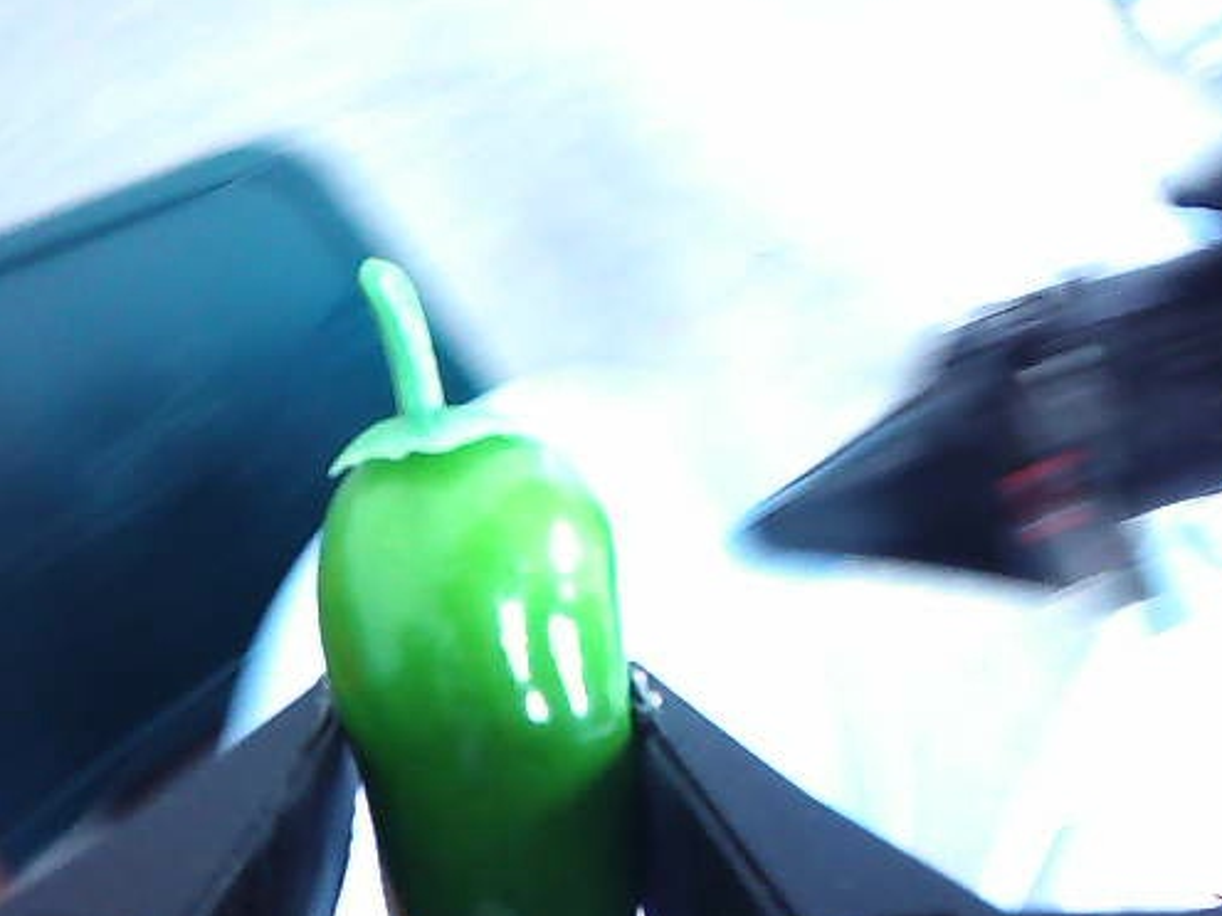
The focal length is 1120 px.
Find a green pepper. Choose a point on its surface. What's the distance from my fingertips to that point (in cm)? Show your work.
Where the fingertips would meet: pixel (487, 701), depth ≈ 13.3 cm
Green pepper: pixel (477, 670), depth ≈ 10.1 cm
Ahead = object depth - fingertip depth = 10.1 - 13.3 = -3.2 cm
Right of the fingertips ≈ -0.1 cm
Down from the fingertips ≈ -0.9 cm
Straight-line distance = sqrt(ahead^2 + right^2 + down^2) = sqrt((-3.2)^2 + (-0.1)^2 + (-0.9)^2) = 3.3 cm
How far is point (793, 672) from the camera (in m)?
0.44
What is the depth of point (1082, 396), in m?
0.28
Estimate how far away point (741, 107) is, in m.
0.57
